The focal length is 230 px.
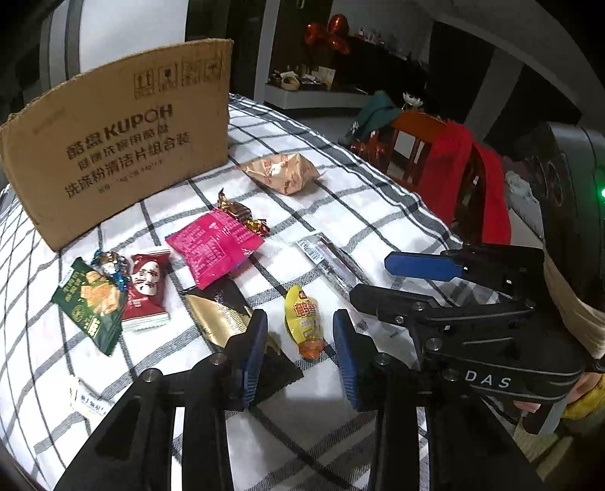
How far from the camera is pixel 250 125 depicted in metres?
0.337

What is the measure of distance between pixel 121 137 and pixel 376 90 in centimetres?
354.7

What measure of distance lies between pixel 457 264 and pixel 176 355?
193 mm

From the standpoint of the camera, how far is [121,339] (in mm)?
119

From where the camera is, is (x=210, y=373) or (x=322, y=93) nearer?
(x=210, y=373)

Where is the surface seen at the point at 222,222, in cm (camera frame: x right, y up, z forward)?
(-5.4, 2.4, 15.6)

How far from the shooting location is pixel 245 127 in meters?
0.329

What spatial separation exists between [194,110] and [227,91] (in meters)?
0.037

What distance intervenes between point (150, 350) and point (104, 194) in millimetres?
153

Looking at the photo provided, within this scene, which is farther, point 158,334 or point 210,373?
point 158,334

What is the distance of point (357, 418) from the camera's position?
0.386ft

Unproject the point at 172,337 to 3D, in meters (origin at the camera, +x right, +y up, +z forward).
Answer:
(-0.084, -0.053, 0.131)

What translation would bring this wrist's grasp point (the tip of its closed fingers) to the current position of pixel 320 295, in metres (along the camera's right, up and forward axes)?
(0.016, 0.007, 0.039)

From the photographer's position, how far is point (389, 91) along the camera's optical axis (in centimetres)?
266.9

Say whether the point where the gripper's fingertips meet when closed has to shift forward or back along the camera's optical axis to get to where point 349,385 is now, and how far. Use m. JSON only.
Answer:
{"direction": "back", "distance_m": 0.059}

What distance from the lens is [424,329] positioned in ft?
0.281

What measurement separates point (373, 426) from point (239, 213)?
0.188 meters

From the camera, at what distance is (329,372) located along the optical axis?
5.32 inches

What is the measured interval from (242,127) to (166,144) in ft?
0.609

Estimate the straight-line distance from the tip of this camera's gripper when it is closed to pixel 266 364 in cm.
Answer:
3.6

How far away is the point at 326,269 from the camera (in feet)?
0.569

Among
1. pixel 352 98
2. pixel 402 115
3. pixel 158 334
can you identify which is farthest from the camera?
pixel 352 98

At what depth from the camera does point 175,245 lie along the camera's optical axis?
15.8 cm

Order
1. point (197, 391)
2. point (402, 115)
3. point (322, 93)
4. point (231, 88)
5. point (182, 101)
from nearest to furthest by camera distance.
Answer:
point (197, 391) → point (182, 101) → point (402, 115) → point (322, 93) → point (231, 88)

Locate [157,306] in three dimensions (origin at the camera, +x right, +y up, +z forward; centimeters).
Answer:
(-9.4, -3.3, 13.0)

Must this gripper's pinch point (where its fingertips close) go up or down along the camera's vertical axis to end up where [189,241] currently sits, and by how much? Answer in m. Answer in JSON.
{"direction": "up", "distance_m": 0.046}
